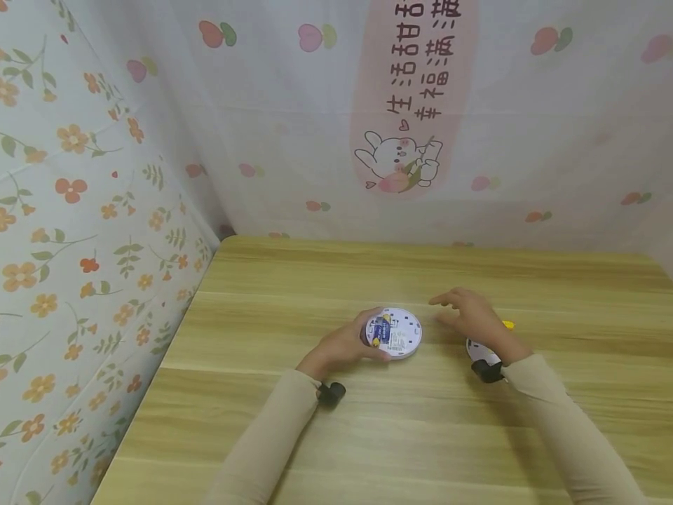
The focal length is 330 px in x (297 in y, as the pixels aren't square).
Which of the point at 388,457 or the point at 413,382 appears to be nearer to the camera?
the point at 388,457

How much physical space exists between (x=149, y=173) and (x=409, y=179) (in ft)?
1.400

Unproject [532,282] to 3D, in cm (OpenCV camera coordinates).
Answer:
(40.2, 6.8, 65.3)

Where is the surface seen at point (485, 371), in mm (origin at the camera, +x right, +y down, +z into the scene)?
(222, 196, 477)

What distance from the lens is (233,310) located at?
64.5 centimetres

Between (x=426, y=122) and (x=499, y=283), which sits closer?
(x=426, y=122)

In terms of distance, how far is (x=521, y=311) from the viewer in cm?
61.6

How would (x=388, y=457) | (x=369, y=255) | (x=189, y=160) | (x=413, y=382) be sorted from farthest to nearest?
(x=369, y=255)
(x=189, y=160)
(x=413, y=382)
(x=388, y=457)

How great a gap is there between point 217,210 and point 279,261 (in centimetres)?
22.0

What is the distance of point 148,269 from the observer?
55.5 centimetres

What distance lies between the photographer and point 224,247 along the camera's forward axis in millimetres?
763

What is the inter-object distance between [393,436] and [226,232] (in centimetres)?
63.1

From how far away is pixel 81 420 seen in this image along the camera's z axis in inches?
18.66

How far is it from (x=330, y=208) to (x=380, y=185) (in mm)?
126

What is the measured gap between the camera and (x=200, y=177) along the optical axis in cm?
70.5

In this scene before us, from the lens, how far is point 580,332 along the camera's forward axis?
578 mm

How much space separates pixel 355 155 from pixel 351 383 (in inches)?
16.86

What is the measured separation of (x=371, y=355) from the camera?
53.3 cm

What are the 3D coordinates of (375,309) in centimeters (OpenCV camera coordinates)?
(7.2, 11.6, 59.6)

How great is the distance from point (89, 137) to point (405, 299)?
557 millimetres

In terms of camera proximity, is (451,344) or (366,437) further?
(451,344)

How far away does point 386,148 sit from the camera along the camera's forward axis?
0.546 m

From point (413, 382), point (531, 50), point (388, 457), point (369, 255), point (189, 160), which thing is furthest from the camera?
point (369, 255)
